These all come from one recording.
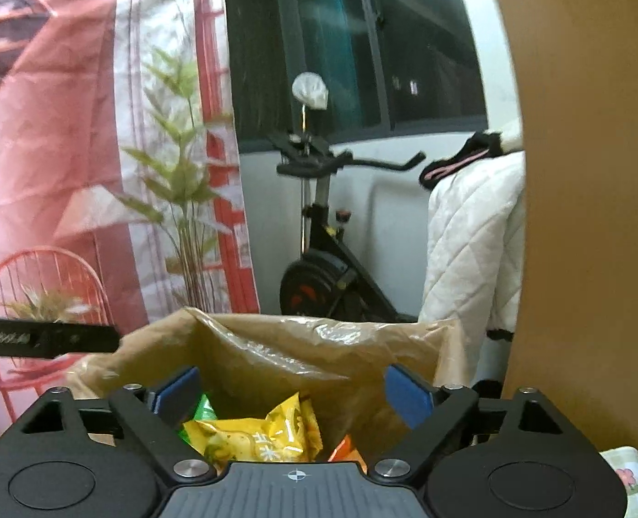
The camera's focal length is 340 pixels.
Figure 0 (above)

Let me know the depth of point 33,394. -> 28.2 inches
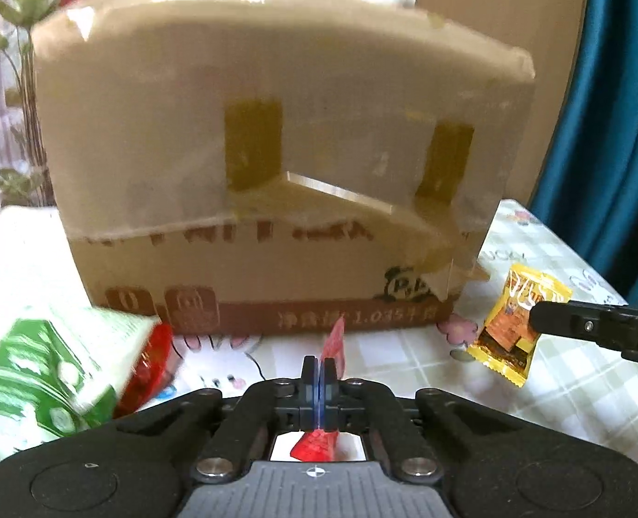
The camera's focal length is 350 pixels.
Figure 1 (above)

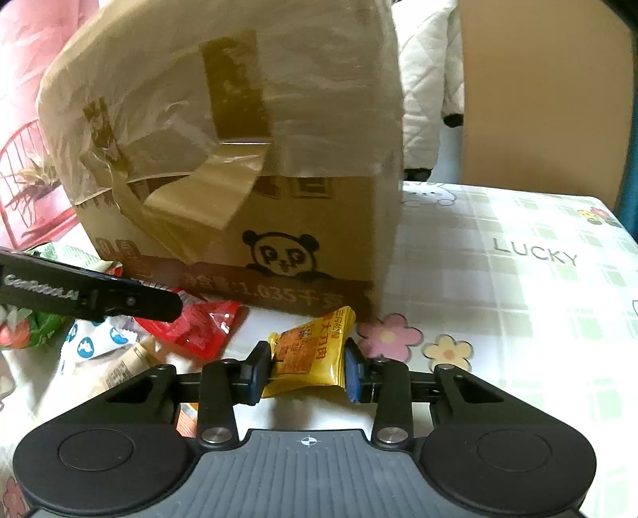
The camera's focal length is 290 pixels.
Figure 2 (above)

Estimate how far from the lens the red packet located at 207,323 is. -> 8.4 inches
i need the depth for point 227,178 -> 4.8 inches
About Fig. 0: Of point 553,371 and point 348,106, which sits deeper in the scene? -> point 348,106
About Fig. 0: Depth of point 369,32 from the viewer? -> 57.7 inches
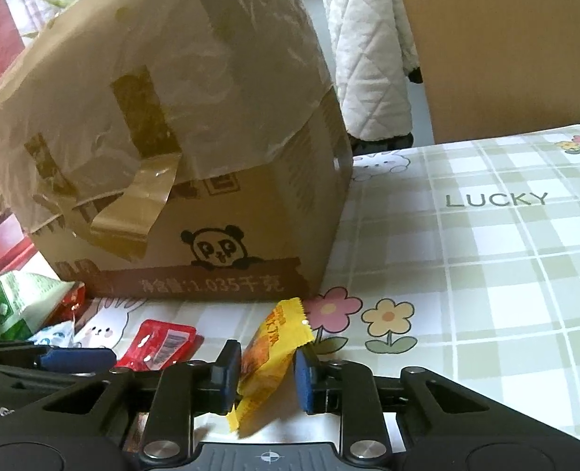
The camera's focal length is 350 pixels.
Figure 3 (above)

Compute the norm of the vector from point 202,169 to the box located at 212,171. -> 0.2 inches
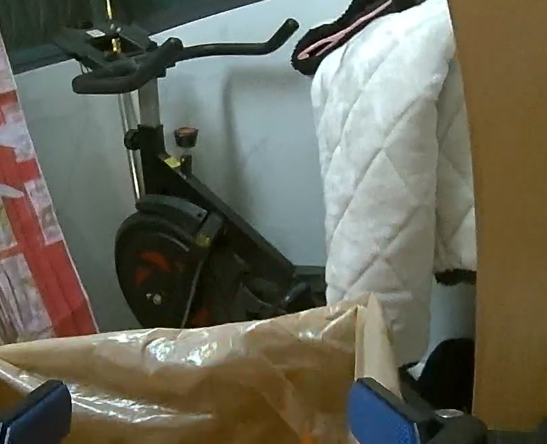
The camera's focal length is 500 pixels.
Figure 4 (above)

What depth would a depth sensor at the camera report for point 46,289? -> 42.9 inches
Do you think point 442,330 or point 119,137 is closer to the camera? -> point 442,330
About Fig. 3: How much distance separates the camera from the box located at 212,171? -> 7.8 inches
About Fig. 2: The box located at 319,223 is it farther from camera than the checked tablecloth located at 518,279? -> no
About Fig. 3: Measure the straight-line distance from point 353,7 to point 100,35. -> 25.9 inches
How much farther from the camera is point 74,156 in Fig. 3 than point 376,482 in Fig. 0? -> 6.3 inches
